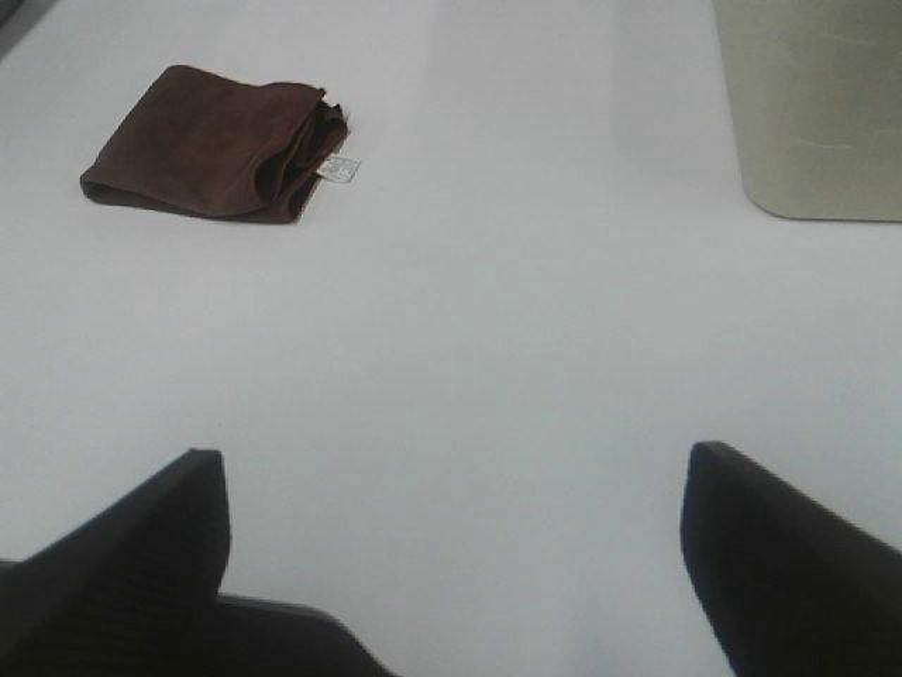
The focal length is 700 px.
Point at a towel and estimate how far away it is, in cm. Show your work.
Location: (216, 141)
Edge pixels: (115, 131), (357, 164)
Apparent size = √((357 - 115)² + (164 - 131)²) = 244 px
Real size ≈ 18.7 cm
Distance from the camera = focal length · real size / apparent size = 700 · 18.7 / 244 = 53.6 cm
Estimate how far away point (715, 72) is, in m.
0.545
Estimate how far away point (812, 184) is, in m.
0.418
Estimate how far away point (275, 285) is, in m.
0.457
